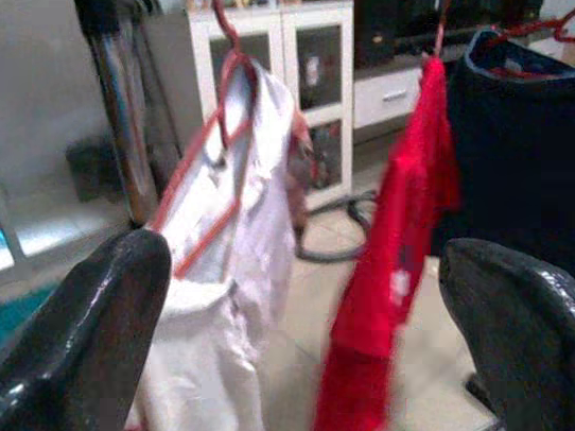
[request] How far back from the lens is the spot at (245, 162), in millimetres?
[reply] about 345 mm
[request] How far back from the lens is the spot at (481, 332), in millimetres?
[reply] about 89 mm
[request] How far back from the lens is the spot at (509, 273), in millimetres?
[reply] about 79 mm
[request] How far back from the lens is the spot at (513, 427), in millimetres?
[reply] about 79 mm
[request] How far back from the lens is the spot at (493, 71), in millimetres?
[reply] about 583 mm
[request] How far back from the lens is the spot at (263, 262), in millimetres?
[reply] about 380 mm
